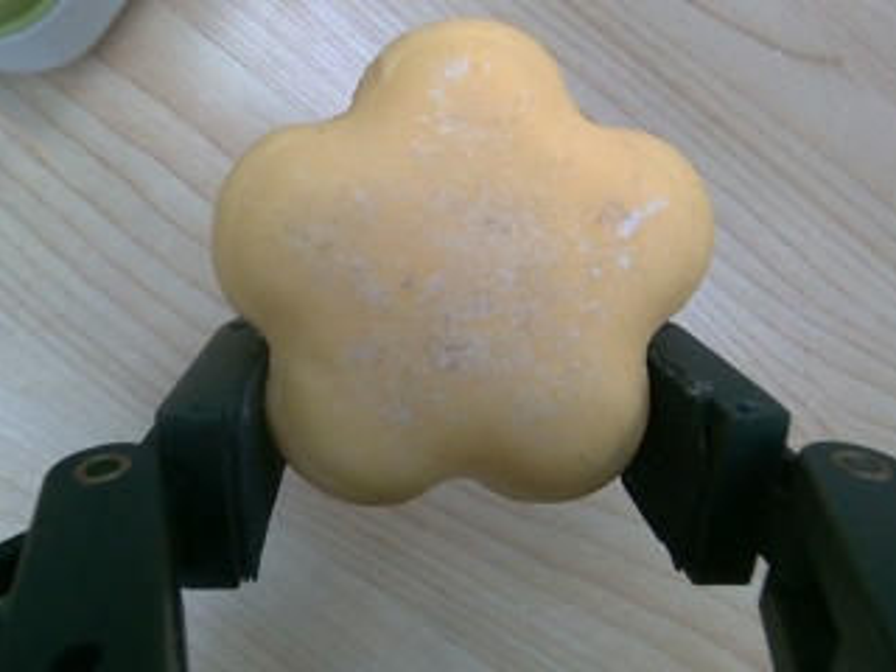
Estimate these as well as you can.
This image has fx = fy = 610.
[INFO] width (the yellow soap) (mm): 59
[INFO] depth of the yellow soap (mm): 69
